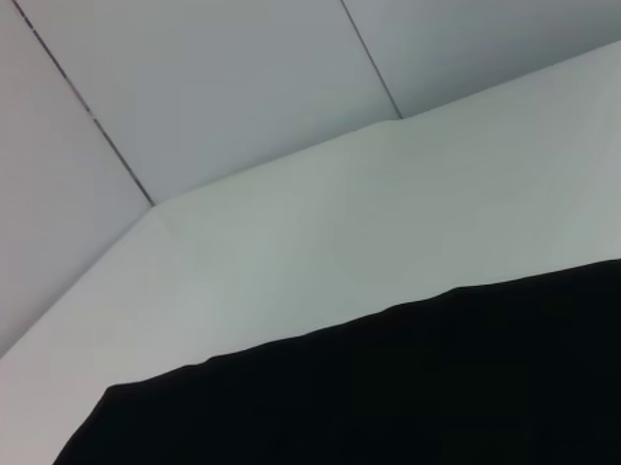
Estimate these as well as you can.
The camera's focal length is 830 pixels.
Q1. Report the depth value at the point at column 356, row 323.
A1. Its depth is about 614 mm.

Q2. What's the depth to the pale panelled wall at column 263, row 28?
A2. I'd say 971 mm.

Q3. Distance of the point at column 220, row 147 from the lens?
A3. 1101 mm from the camera.

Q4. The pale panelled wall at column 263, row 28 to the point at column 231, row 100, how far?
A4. I'd say 114 mm.

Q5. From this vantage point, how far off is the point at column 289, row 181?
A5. It's about 999 mm away.

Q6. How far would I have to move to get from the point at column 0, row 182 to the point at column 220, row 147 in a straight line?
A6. Looks like 270 mm.

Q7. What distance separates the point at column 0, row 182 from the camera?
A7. Depth: 1049 mm.

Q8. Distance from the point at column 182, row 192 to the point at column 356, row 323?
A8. Best guess: 619 mm.

